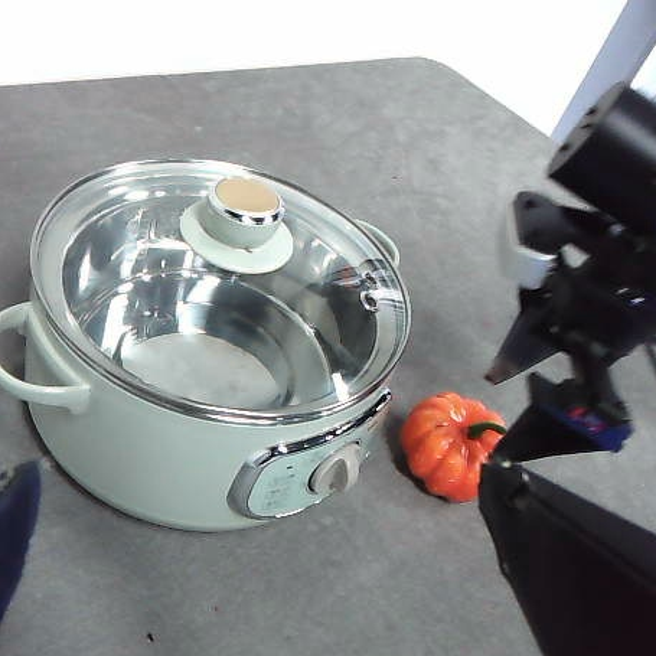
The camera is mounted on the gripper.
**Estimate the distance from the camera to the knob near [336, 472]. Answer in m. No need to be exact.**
about 0.39 meters

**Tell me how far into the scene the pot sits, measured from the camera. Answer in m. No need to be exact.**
about 0.55 meters

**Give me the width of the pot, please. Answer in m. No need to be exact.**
about 0.24 meters

